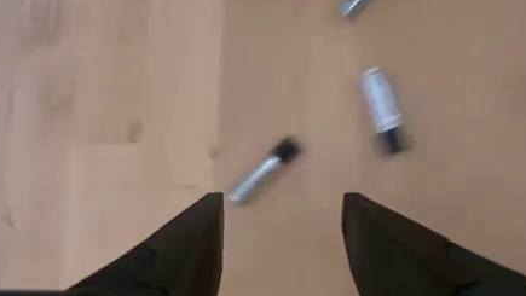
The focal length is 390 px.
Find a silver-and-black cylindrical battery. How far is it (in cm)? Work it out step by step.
Pixel: (375, 83)
Opposite edges: (370, 69), (398, 151)
Size in pixels = √((398 - 370)² + (151 - 69)²) = 87 px
Real size ≈ 4.5 cm
Distance from the camera = focal length · real size / size in pixels = 390 · 4.5 / 87 = 20.2 cm
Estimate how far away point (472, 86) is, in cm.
19.2
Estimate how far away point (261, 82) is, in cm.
21.6
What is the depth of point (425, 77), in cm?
19.7
